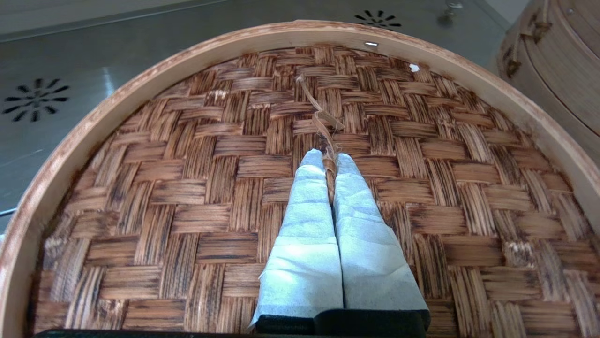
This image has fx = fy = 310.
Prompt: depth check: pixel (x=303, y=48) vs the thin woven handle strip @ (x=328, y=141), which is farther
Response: pixel (x=303, y=48)

